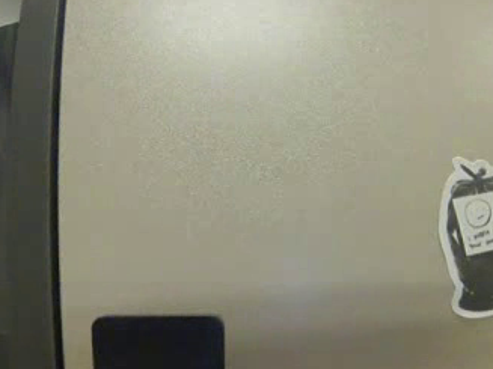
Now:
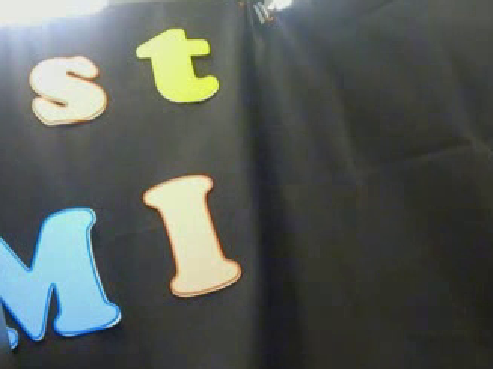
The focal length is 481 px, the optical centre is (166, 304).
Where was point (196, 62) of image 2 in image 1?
out of view
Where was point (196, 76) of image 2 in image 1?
out of view
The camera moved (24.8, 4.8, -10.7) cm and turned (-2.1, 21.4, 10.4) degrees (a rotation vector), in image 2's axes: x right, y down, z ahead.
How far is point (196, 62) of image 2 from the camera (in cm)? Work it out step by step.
Match in image 1: out of view, so can't triangulate
Estimated depth ~ 110.8 cm
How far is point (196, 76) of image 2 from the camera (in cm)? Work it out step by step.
Match in image 1: out of view, so can't triangulate
Estimated depth ~ 110.4 cm
